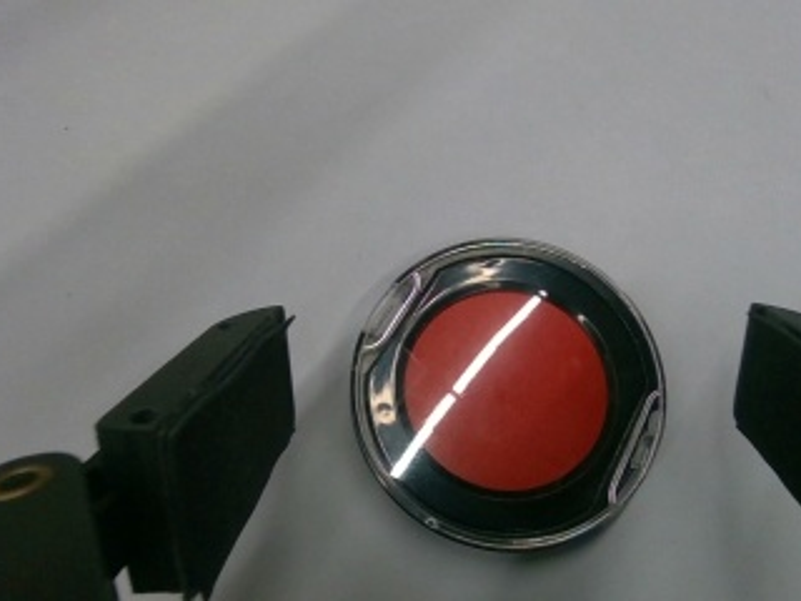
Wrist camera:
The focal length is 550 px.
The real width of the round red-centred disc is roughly 4.0 centimeters.
